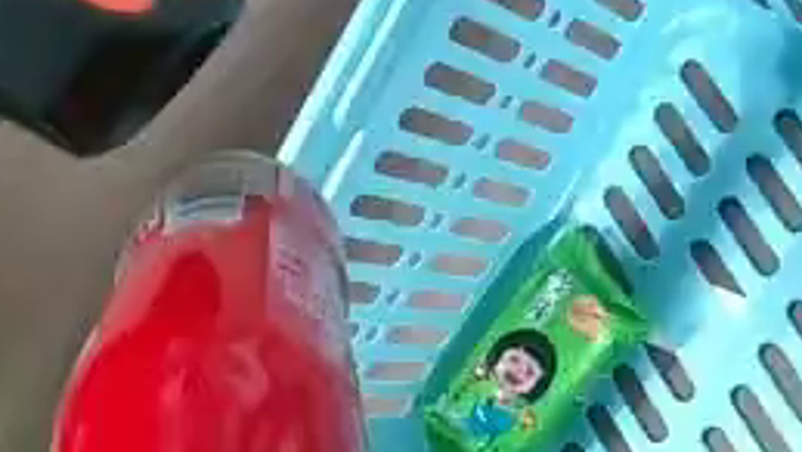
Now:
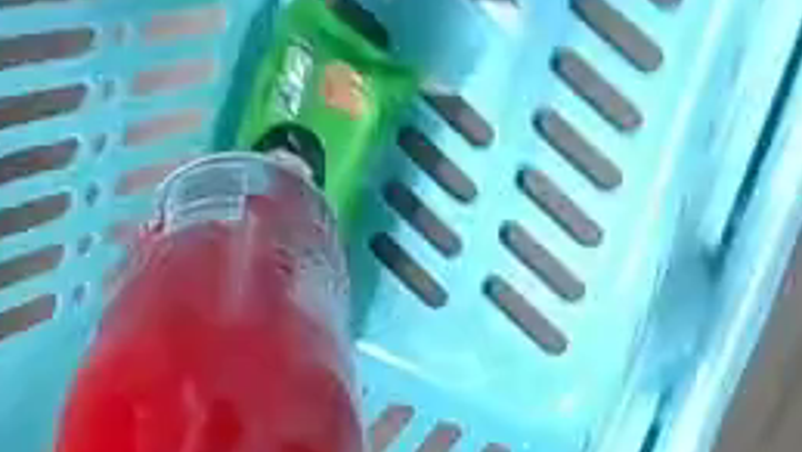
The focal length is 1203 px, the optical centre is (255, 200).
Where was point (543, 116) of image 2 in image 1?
[740, 390]
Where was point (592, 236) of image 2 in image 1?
out of view
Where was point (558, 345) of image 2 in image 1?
out of view
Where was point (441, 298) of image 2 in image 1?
out of view
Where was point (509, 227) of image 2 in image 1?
out of view
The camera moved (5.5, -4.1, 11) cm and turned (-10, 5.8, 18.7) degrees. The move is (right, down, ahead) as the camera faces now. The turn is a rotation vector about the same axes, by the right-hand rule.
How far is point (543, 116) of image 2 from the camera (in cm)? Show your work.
Match in image 1: (740, 390)
Lens distortion: small
With the camera's turn undone = (740, 390) rotated by (10, -5.8, -18.7) degrees = (605, 39)
Disparity in y = 39 - 116 = -77 px
Pixels from centre = 39 - 200 = -161 px
Depth = (focal length × move down - pixels from centre × move ahead) / disparity = (1203 × (-4.1) - (-161) × 11) / (-77) = (-4932.3 - (-1771)) / (-77) = -3161.3 / (-77) = 41.1 cm
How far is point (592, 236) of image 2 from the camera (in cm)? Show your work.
Match in image 1: out of view, so can't triangulate
Estimated depth ≈ 42.2 cm
